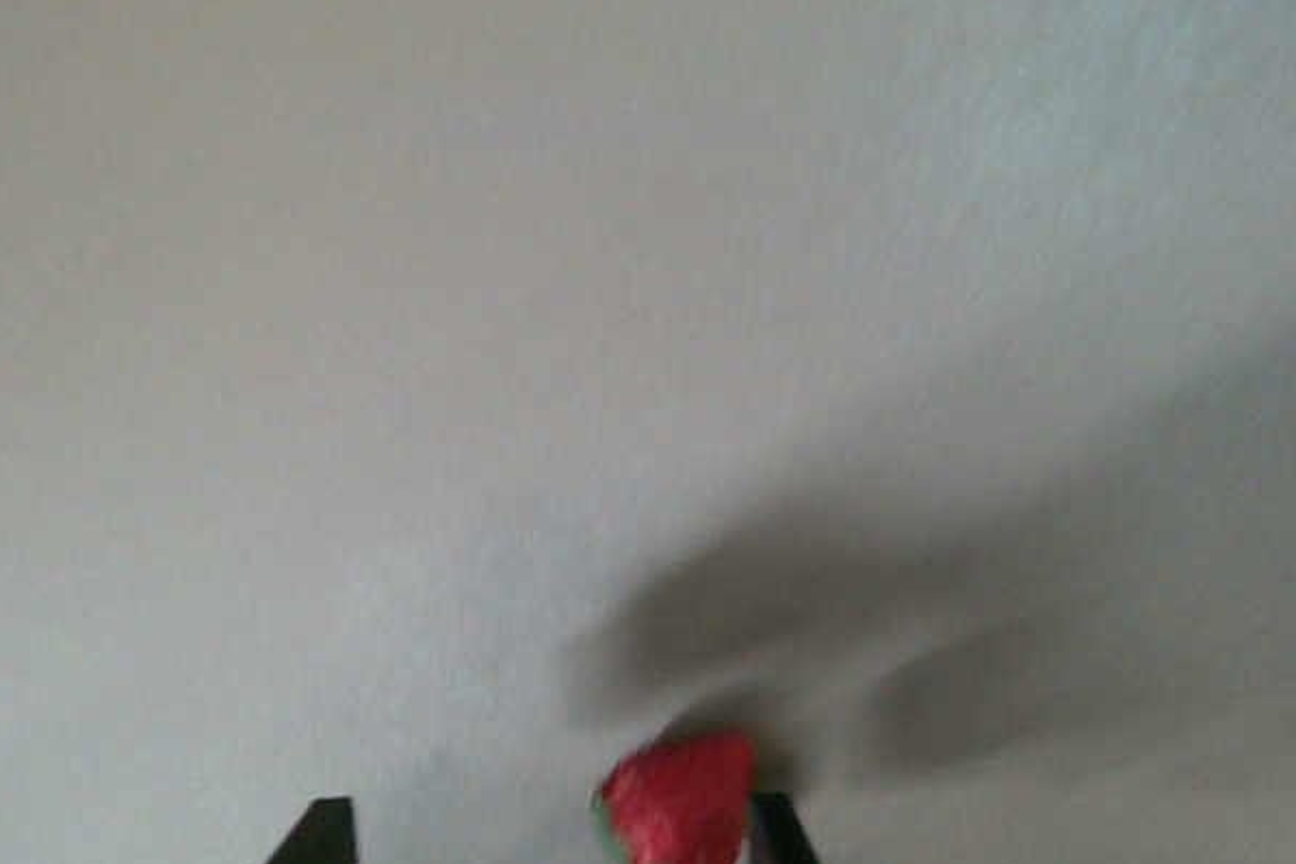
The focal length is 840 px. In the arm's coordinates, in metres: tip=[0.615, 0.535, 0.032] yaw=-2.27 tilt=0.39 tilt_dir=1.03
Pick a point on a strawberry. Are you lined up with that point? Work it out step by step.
Strawberry: pixel (672, 804)
Spot straight below the gripper: (606, 758)
Gap right in the picture: about 0.023 m
Gap up in the picture: about 0.005 m (as if seen from straight overhead; perspective puts the point's pixel below the landing spot)
Picture right, in the arm's axes = (cos(yaw), sin(yaw)) = (cos(-2.27), sin(-2.27)) = (-0.644, -0.765)
Picture up, in the arm's axes = (-sin(yaw), cos(yaw)) = (0.765, -0.644)
Move = gap right * picture right + gap up * picture up = 0.023 * (-0.644, -0.765) + 0.005 * (0.765, -0.644) = (-0.011, -0.021) m
Target = tip + move = (0.615, 0.535) + (-0.011, -0.021) = (0.604, 0.514) m
Length of the move = sqrt((-0.011)^2 + (-0.021)^2) = 0.024 m
Lined up (within 0.02 m)? 0.024 >= 0.02, so no
